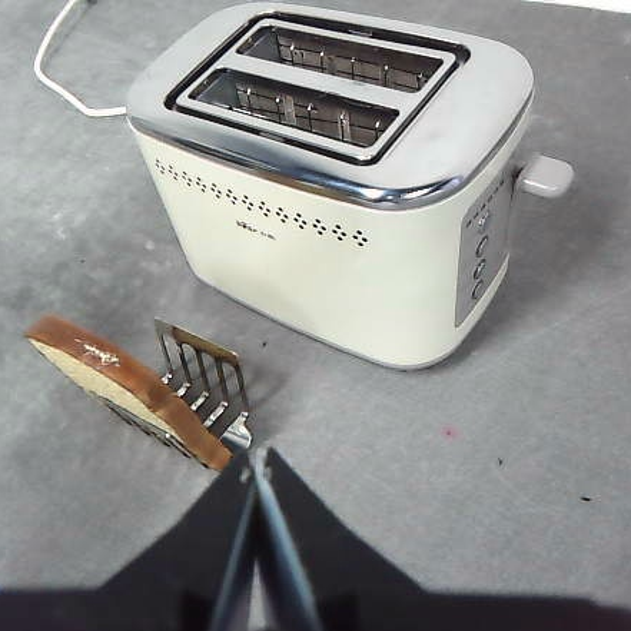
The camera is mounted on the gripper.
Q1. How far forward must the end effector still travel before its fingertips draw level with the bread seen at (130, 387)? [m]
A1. roughly 0.215 meters

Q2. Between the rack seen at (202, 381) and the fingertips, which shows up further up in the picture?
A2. the rack seen at (202, 381)

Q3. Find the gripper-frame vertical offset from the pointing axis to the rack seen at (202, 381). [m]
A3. down: 0.143 meters

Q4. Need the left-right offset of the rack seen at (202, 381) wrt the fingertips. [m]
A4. left: 0.044 meters

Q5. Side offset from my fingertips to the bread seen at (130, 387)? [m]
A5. left: 0.070 meters

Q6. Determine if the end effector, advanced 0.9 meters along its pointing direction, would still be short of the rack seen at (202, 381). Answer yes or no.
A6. no

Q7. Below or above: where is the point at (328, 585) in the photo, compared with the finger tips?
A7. below

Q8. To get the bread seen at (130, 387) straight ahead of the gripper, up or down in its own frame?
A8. down

